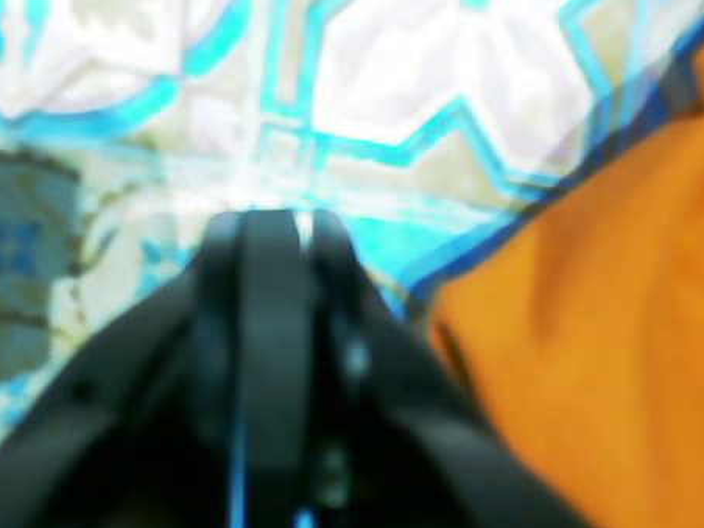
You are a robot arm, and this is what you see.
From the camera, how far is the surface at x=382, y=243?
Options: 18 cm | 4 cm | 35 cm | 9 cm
18 cm
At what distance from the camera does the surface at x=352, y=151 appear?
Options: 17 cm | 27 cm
17 cm
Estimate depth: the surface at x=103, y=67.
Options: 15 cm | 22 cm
15 cm
